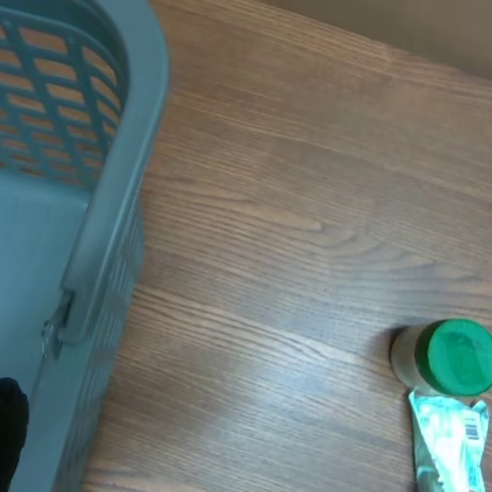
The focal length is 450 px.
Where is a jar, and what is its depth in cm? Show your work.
Location: (444, 350)
Endpoints: (445, 320), (445, 394)
Span in pixels = 394 − 320 = 74 px
True span ≈ 6.1 cm
Distance from the camera = focal length × true span ÷ span in pixels = 450 × 6.1 ÷ 74 = 37.1 cm
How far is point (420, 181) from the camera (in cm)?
50.8
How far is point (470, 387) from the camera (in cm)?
36.8
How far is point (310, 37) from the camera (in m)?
0.541
